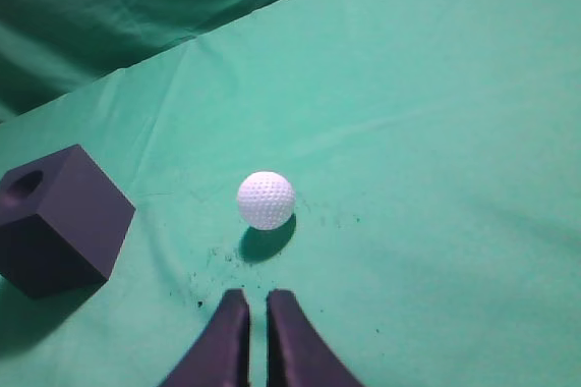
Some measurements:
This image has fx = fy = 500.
**Question:** distance left right from fingers to the small white dimpled ball @ 265,200? Measure in cm. Count right as positive.
**Answer:** 1.0

**Question:** tcp to the small white dimpled ball @ 265,200 along the approach axis, how far
Measure in cm.
**Answer:** 17.0

